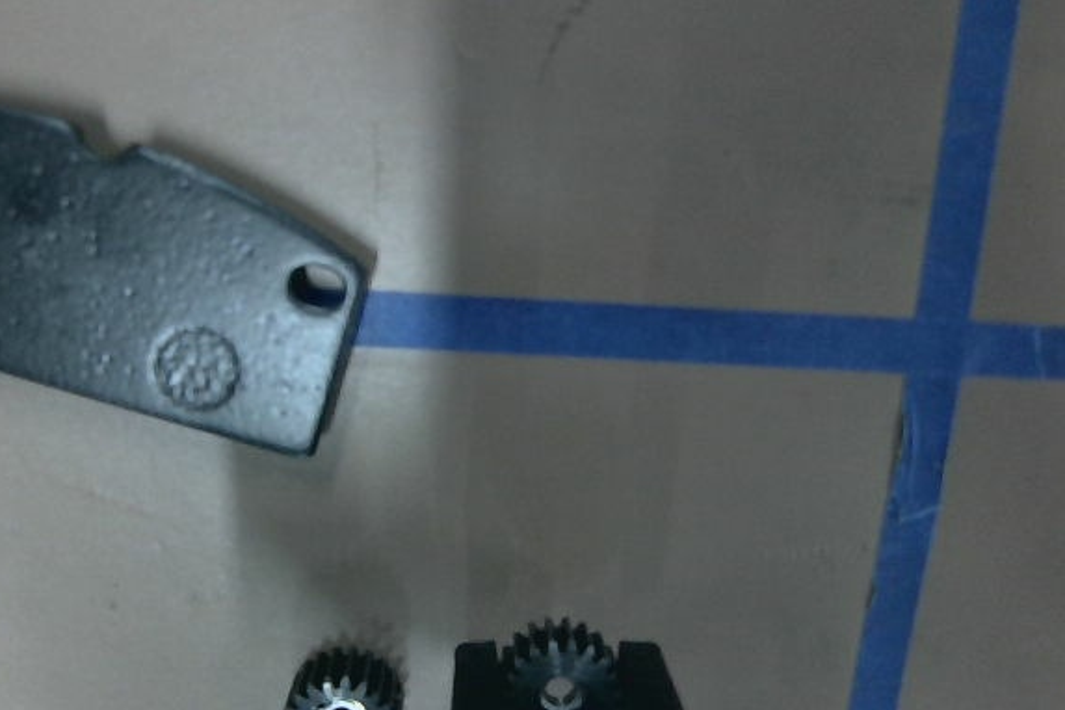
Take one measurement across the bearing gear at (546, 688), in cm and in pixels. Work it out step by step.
Real span ≈ 1.8 cm
Endpoints: (506, 688), (616, 688)
Apparent span = 616 − 506 = 110 px
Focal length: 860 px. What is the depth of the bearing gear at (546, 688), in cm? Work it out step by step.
Distance = focal length × real span ÷ apparent span = 860 × 1.8 ÷ 110 = 14.1 cm
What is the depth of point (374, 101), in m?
0.142
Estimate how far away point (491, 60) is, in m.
0.142
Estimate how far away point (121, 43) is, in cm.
13.9
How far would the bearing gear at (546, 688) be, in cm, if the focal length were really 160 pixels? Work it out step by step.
Distance = focal length × real span ÷ apparent span = 160 × 1.8 ÷ 110 = 2.6 cm
